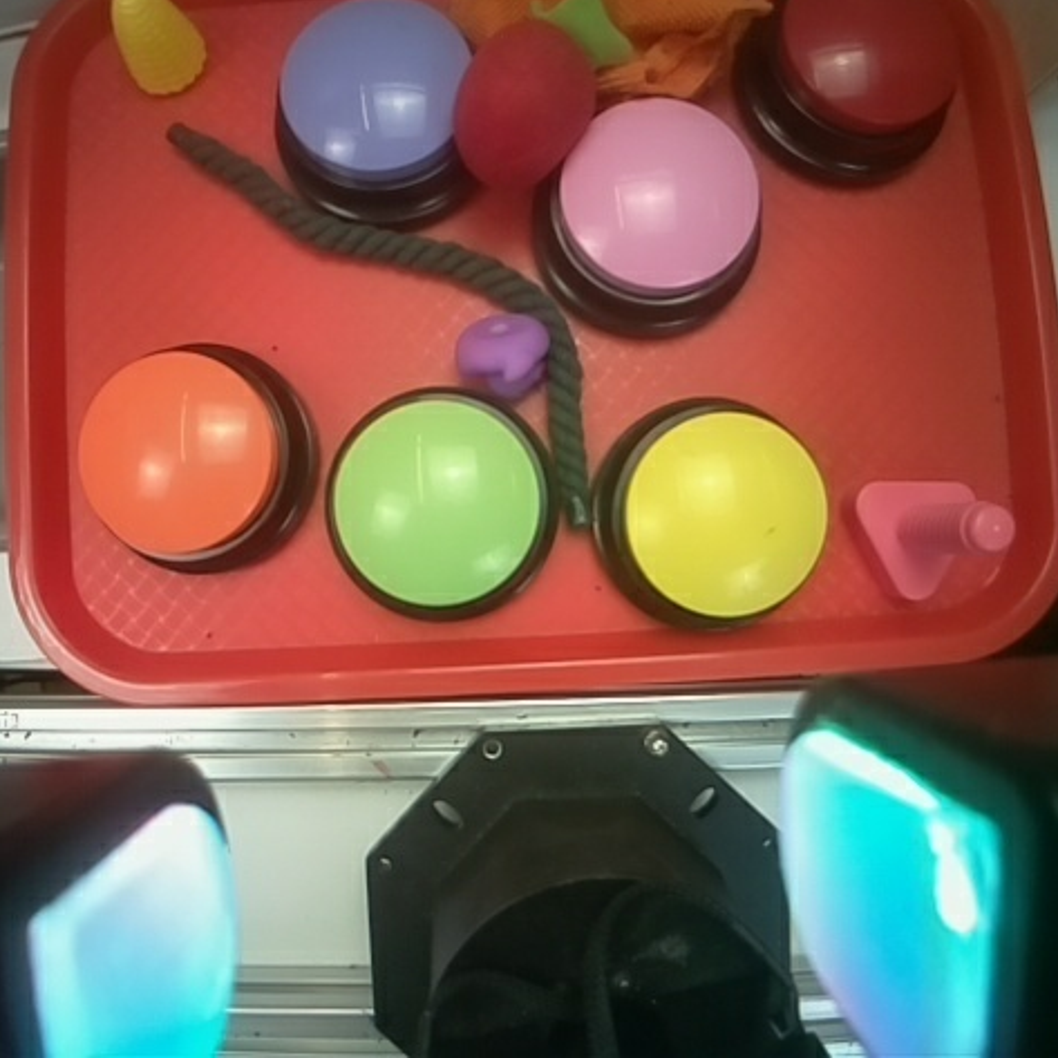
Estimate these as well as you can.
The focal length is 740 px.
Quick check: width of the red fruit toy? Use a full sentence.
Measured across, the red fruit toy comes to 42mm.
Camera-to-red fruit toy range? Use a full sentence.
Along the camera's viewing axis, the red fruit toy is 226mm out.
